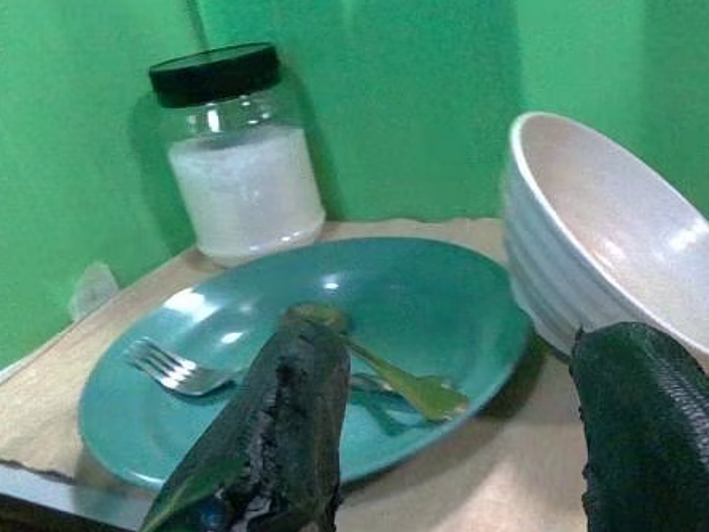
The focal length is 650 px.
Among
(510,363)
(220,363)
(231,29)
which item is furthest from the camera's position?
(231,29)

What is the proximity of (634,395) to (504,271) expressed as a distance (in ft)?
0.92

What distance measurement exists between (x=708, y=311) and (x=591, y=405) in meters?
0.28

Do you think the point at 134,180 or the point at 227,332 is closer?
the point at 227,332

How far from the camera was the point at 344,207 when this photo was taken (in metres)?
0.60

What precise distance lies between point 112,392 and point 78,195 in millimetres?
220

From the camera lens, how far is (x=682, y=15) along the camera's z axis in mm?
401

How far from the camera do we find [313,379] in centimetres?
8.4

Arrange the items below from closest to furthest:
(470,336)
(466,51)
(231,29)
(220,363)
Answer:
1. (470,336)
2. (220,363)
3. (466,51)
4. (231,29)

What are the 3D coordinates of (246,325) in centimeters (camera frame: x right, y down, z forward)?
(-7.0, 3.9, 42.4)

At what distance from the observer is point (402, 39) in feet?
1.64

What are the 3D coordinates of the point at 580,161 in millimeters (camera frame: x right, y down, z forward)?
(129, -60, 363)

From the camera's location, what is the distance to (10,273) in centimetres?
48.1

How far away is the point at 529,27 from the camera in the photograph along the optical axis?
0.45 m

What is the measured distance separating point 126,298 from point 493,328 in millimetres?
327

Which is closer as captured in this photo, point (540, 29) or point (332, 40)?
point (540, 29)

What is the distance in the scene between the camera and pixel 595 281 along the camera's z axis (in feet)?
0.81

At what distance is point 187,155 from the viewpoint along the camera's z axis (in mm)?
519

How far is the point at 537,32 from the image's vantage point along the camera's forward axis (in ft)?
1.47

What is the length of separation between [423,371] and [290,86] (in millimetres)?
306

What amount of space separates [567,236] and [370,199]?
0.34 m

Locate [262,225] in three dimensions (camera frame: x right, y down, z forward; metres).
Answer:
(-0.073, -0.032, 0.525)

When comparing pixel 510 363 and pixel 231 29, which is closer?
pixel 510 363
